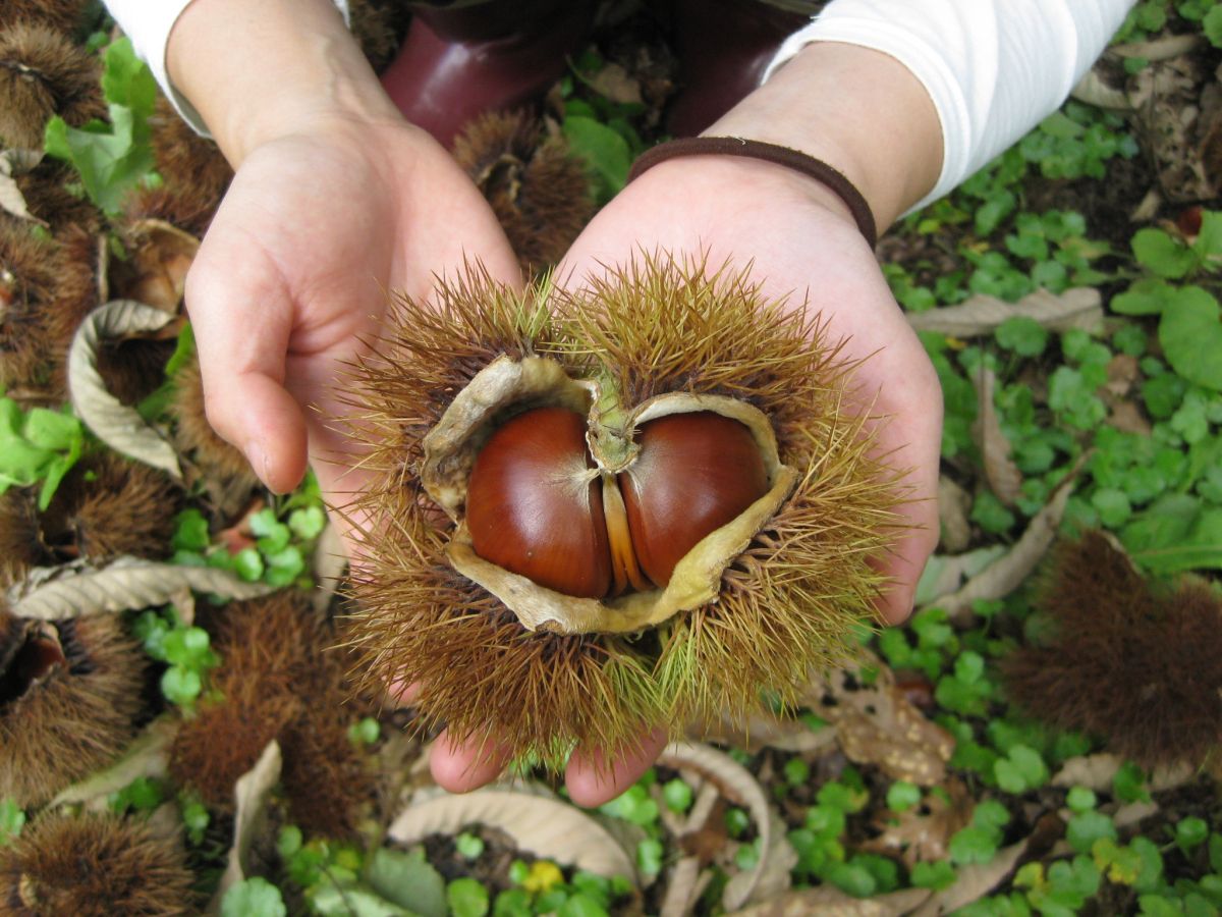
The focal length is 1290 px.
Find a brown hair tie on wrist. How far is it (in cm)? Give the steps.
Location: (768, 157)
Opposite edges: (650, 147), (873, 213)
Size in the image = √((873 − 650)² + (213 − 147)²) = 233 px
True size ≈ 6.3 cm
Distance from the camera = focal length × true size ÷ size in the image = 1290 × 6.3 ÷ 233 = 34.9 cm
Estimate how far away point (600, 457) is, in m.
0.289
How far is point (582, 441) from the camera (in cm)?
29.9
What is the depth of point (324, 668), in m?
0.387
